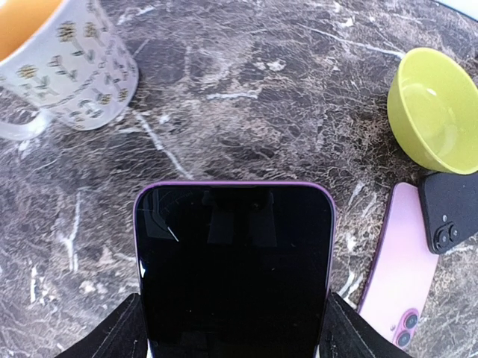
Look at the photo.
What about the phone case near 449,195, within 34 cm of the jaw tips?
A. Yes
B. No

A

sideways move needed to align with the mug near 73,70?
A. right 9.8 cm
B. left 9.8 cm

B

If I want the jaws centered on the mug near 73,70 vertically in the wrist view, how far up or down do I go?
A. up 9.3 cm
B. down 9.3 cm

A

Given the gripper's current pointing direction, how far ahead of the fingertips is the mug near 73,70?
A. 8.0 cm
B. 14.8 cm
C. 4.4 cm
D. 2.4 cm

A

